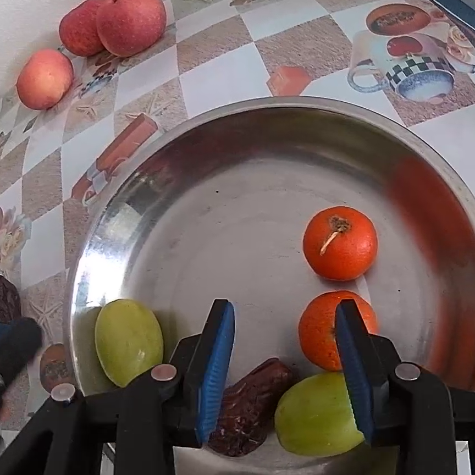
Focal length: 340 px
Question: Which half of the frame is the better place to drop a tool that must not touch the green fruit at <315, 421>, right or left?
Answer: left

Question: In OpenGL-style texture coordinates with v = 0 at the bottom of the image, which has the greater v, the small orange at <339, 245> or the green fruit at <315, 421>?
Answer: the small orange

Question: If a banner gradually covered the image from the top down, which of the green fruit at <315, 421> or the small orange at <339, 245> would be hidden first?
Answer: the small orange

